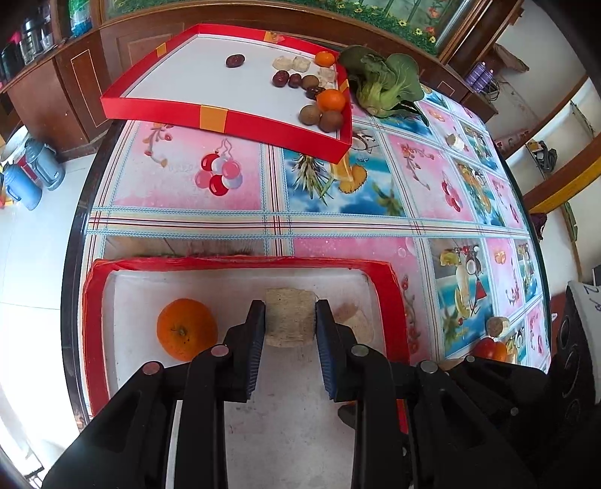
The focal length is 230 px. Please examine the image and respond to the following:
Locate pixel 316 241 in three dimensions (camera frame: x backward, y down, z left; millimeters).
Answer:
(-183, -4, -21)

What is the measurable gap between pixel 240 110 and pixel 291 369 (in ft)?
0.789

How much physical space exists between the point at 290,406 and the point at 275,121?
219 mm

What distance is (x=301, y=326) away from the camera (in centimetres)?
12.2

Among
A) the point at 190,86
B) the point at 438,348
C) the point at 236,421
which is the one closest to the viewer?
the point at 236,421

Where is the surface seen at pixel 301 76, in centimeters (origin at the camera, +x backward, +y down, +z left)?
(-25.8, -23.7, -1.7)

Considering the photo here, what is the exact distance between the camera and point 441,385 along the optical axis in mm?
55

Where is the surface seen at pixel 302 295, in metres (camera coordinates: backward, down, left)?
(-0.126, 0.027, -0.007)

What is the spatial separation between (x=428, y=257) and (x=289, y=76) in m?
0.265

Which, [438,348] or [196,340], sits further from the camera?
[438,348]

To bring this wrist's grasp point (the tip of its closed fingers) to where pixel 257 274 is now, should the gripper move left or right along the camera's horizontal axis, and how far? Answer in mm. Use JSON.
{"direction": "left", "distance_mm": 21}

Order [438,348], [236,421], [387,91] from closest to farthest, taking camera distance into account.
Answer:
[236,421]
[438,348]
[387,91]

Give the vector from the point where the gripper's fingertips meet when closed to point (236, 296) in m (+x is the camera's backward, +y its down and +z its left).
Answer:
(-0.016, -0.002, 0.034)

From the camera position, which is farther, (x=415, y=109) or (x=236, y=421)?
(x=415, y=109)

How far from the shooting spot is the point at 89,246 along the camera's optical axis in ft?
0.409

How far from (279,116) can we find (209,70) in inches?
5.04

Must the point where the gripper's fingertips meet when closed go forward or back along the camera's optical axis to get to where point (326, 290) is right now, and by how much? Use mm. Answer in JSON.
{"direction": "forward", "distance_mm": 35}

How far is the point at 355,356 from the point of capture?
0.076 m

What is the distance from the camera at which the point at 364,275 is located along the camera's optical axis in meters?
0.174

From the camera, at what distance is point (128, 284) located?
0.418ft

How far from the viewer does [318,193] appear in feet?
0.656

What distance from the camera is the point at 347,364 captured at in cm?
7.5

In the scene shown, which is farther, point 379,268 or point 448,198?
point 448,198

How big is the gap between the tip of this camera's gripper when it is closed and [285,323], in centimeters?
1.1

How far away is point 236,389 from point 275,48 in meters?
0.433

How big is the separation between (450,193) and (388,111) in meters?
0.143

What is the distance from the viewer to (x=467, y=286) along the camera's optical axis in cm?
21.0
